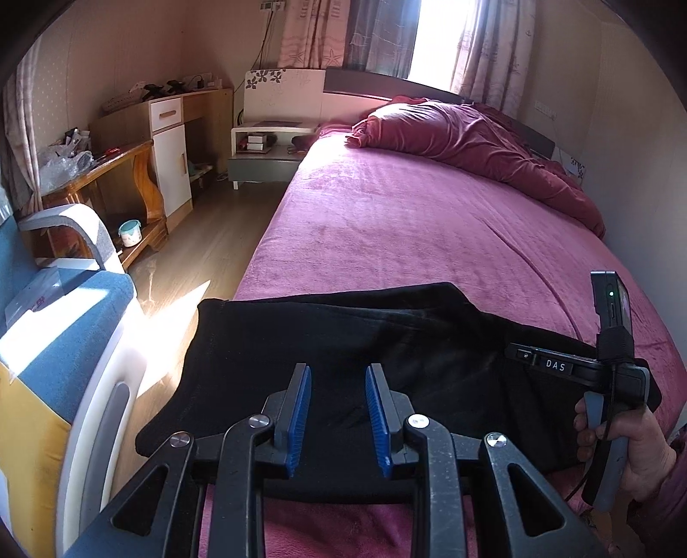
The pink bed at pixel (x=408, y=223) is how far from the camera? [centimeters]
47.3

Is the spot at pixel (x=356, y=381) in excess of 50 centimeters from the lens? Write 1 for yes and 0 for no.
0

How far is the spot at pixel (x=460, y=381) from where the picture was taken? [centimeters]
23.9

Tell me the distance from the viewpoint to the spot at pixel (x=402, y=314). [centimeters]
28.0

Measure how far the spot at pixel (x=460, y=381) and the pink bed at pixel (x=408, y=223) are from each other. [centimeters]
32.6

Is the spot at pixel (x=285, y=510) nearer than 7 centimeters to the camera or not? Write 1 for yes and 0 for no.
0

